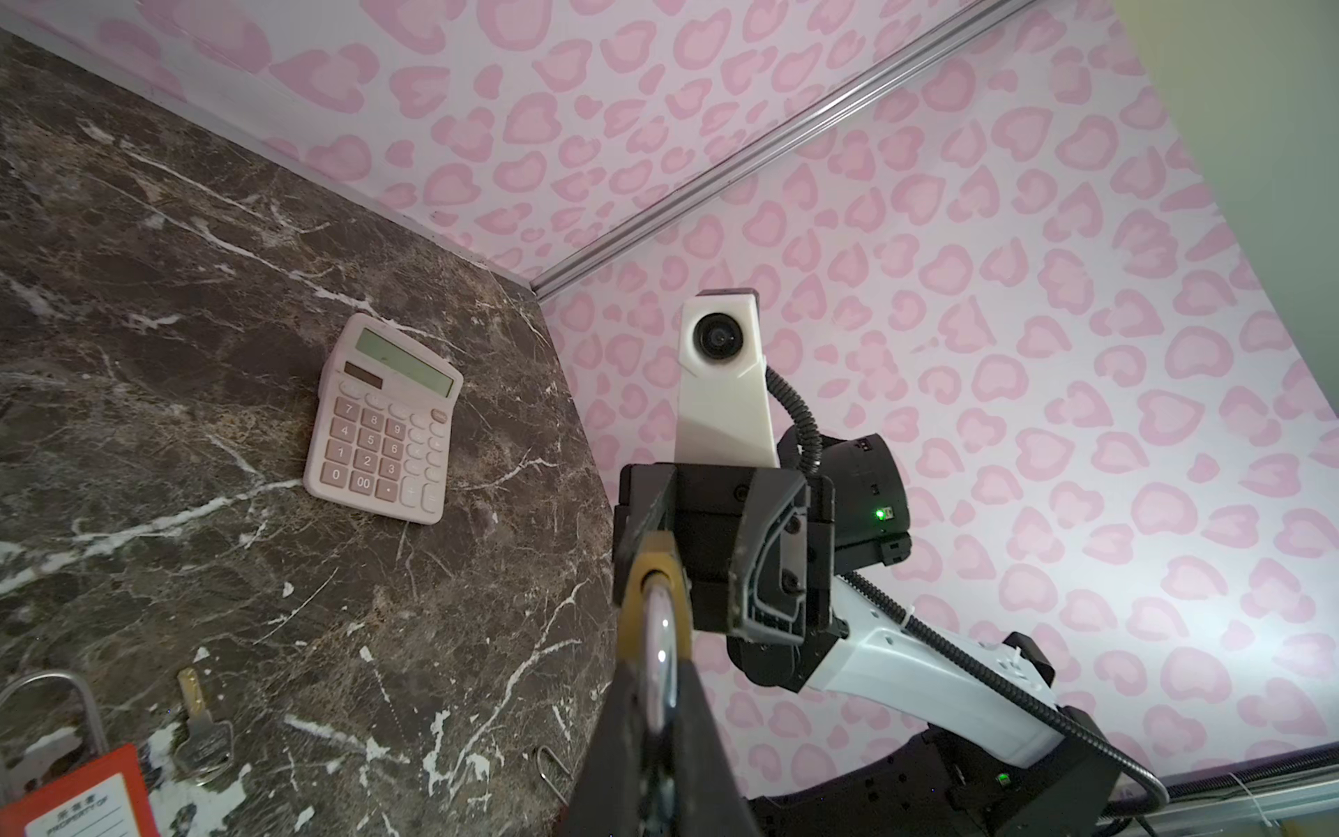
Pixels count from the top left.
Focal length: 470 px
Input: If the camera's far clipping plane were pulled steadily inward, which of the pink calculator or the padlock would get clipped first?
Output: The pink calculator
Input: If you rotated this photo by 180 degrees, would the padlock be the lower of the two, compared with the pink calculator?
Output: No
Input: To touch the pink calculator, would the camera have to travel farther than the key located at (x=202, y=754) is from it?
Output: Yes
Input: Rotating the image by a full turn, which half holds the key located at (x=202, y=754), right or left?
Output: Left
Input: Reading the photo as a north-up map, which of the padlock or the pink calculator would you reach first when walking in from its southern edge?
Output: The padlock
